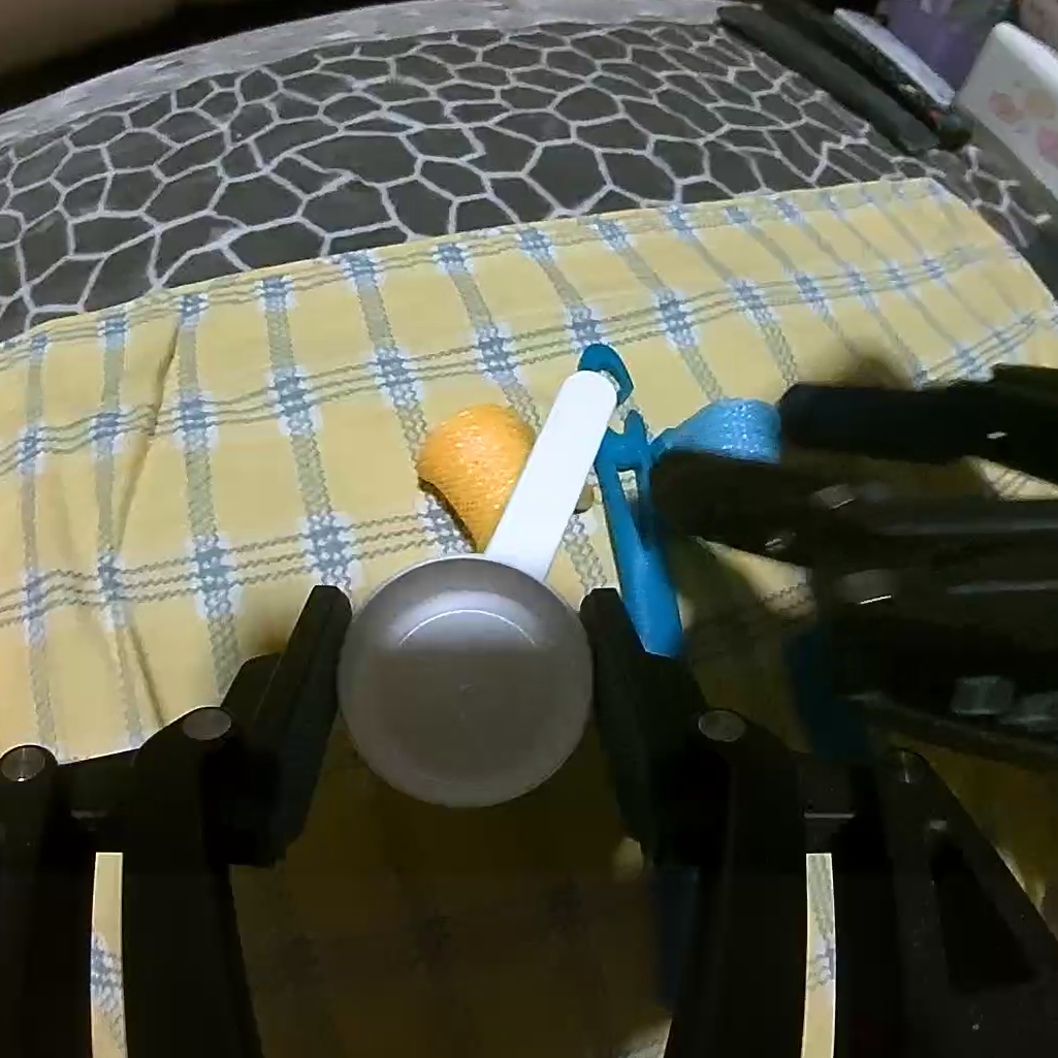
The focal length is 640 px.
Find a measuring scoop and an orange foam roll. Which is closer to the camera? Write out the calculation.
Measuring scoop: at (466, 696), depth ≈ 10.0 cm
Orange foam roll: at (476, 463), depth ≈ 13.7 cm
Depths: 10.0 < 13.7
Closer to the camera: measuring scoop
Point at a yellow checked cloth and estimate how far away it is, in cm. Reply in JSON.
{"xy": [180, 500], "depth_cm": 14.8}
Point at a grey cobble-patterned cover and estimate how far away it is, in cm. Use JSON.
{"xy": [365, 138], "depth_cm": 23.3}
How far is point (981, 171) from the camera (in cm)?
26.2
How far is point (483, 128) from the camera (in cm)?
23.8
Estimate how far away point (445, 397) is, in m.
0.167
